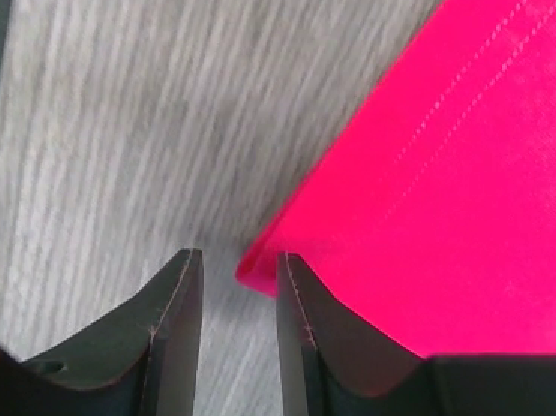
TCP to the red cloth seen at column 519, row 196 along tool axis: 1.7 centimeters
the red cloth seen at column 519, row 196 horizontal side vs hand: right
